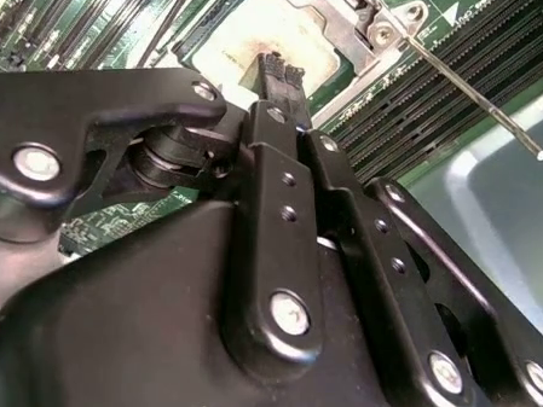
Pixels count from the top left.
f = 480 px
In this picture, how far from the camera is the surface at 423,388? Report lengths in millimeters. No need to be exact. Tell me briefly. 72 millimetres from the camera.
Find the depth of the surface at 288,228. Report lengths in millimeters. No need to be exact. Tell me briefly. Roughly 86 millimetres from the viewpoint.
Which is further into the scene, the surface at 497,242 or the thin metal rod seen at 468,92? Tell me briefly. The surface at 497,242 is deeper.
